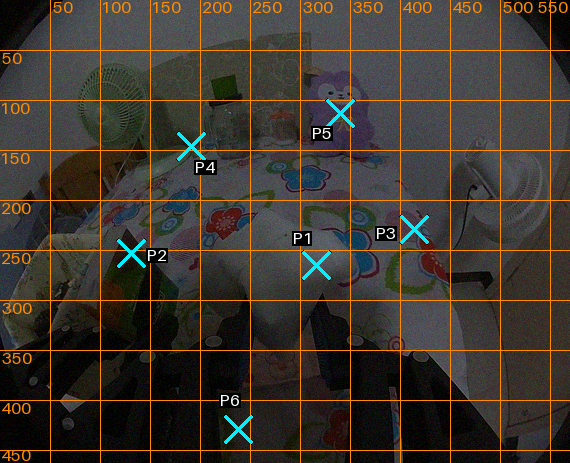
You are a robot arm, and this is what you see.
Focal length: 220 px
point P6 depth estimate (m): 0.12
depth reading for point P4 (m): 0.57
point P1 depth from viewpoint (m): 0.11
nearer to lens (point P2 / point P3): point P2
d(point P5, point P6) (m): 0.49
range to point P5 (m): 0.36
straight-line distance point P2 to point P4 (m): 0.58
